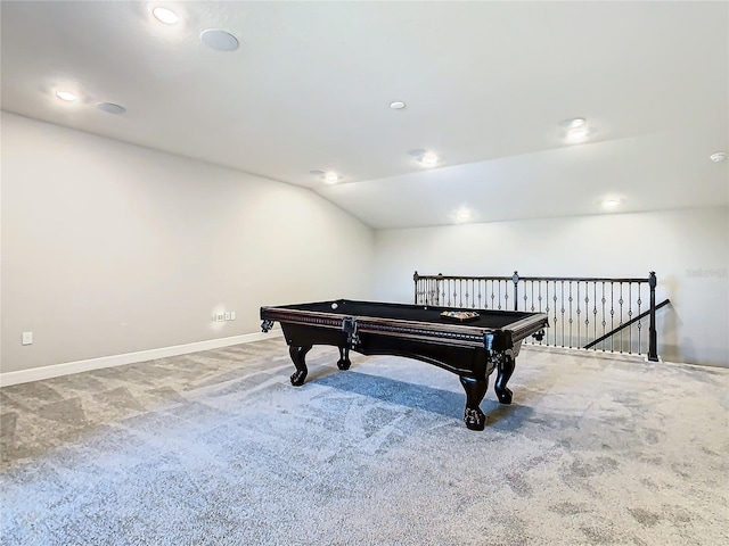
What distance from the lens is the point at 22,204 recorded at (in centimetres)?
371

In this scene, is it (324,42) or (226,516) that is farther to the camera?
(324,42)

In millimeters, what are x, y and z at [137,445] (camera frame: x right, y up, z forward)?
(-1398, -1062, 2346)

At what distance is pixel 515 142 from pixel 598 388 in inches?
106

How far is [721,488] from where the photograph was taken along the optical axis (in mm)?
1860

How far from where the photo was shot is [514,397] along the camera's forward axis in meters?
3.20

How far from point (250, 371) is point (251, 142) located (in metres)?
2.58

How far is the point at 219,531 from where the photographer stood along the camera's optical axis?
61.6 inches

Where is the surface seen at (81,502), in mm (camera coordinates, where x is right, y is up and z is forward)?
(-1314, -1065, 1770)

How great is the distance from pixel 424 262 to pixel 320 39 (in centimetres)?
588

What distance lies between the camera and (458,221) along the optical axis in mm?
7375

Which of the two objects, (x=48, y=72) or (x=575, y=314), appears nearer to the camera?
(x=48, y=72)

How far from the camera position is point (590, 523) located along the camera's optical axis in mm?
1599

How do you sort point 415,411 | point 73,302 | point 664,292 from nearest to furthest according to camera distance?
1. point 415,411
2. point 73,302
3. point 664,292

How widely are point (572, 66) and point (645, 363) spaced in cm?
349

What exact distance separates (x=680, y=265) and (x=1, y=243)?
835cm

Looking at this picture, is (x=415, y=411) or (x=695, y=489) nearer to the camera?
(x=695, y=489)

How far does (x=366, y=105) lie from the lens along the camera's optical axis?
11.1ft

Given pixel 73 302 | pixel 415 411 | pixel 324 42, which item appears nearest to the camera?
pixel 324 42

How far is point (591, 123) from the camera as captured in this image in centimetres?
371

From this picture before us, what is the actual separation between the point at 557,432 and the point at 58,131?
528 cm

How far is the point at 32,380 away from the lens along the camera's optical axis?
12.3ft

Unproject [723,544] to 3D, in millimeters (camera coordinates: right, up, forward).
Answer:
(1390, -1051, 1475)
